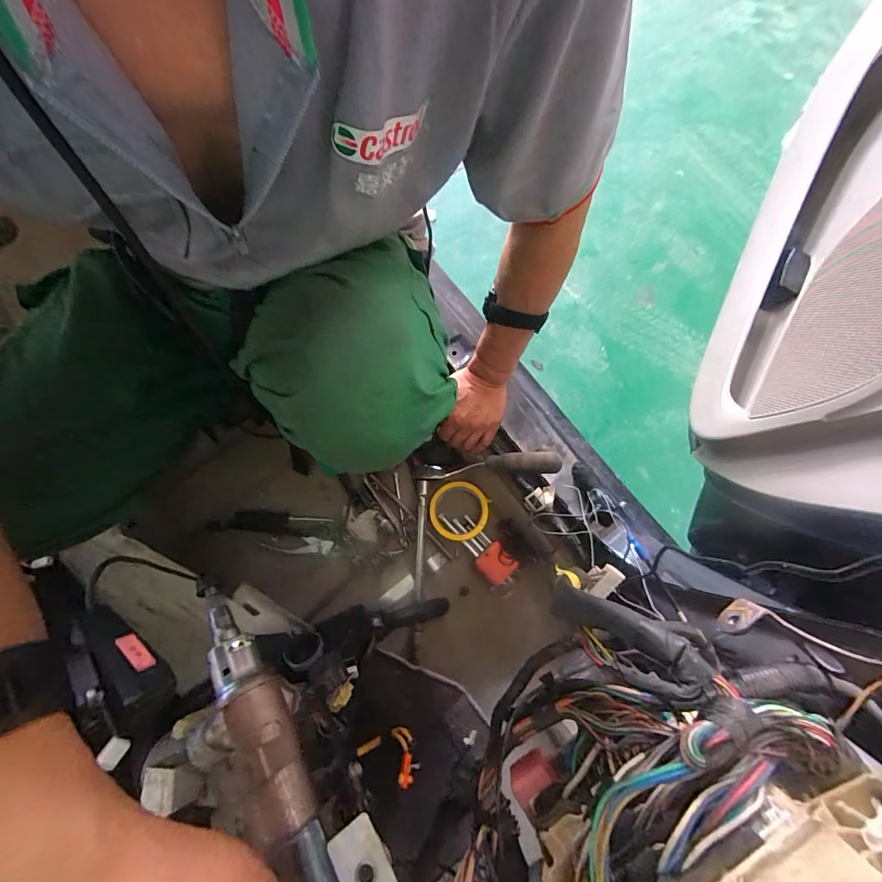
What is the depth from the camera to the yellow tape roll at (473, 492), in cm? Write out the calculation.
Edge pixels: (459, 480), (458, 542)
True span across the view ≈ 10.5 cm
Span in pixels = √((459 - 458)² + (542 - 480)²) = 62 px
Focal length ≈ 370 px
Distance from the camera = focal length × true span / span in pixels = 370 × 10.5 / 62 = 62.7 cm
